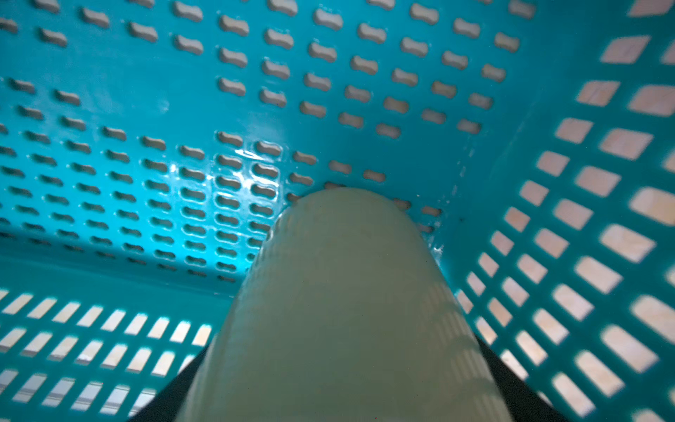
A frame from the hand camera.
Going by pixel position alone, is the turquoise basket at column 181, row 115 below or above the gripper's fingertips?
above

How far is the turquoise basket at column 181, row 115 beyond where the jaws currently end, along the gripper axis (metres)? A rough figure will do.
0.04 metres

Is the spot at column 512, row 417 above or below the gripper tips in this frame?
below

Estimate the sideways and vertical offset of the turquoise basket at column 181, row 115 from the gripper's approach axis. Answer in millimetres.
64 millimetres left, then 77 millimetres up

